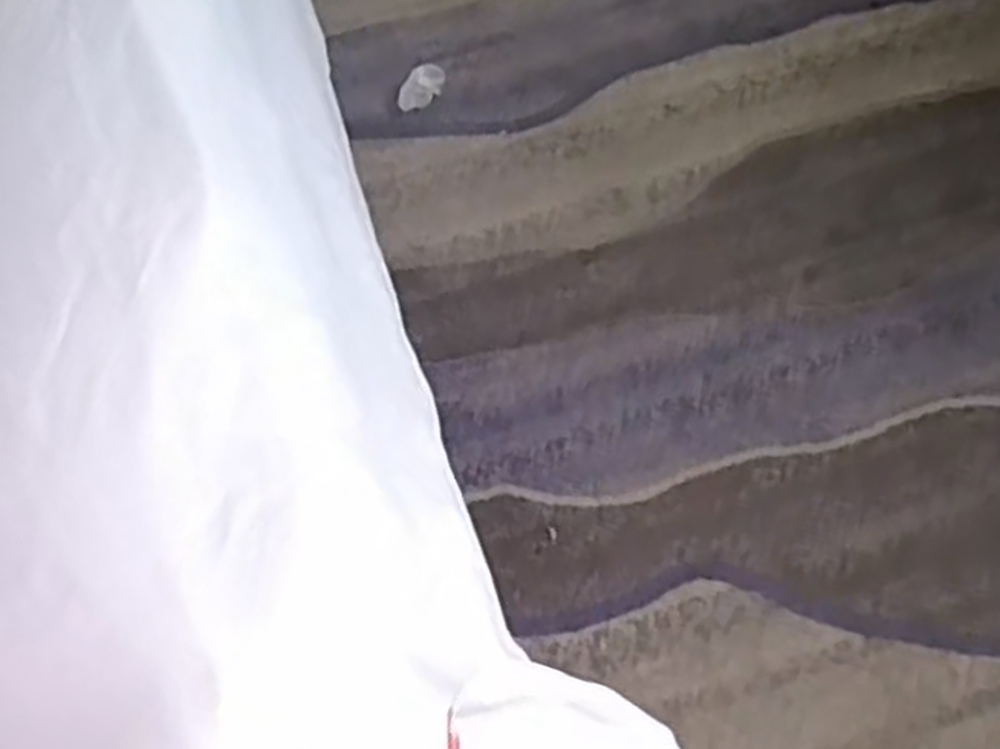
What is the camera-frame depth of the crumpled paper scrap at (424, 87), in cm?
106.7
